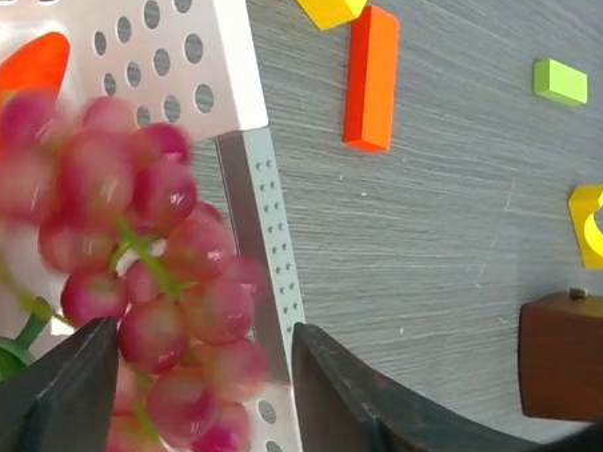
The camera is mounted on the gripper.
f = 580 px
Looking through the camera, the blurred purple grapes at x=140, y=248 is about 13.8 centimeters away.
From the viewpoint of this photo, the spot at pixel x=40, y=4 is 18.7 centimeters away.
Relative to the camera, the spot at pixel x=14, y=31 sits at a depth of 19.3 centimeters.
